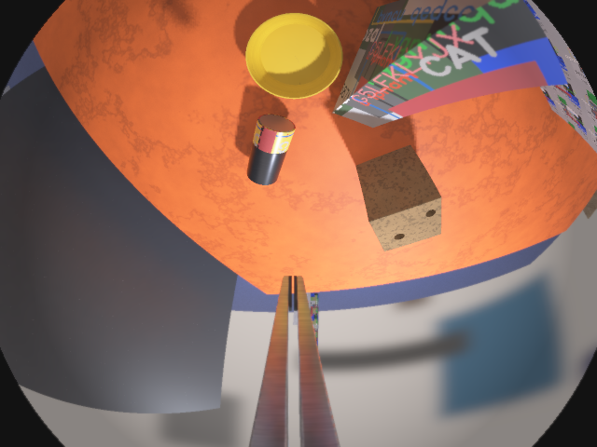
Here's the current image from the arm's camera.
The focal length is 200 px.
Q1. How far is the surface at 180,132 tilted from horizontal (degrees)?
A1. 0

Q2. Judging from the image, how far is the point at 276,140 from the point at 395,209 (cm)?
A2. 11

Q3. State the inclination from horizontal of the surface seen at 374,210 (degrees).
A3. 90

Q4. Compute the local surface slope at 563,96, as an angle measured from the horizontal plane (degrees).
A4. 90

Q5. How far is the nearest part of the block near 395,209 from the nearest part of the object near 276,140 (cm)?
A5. 8

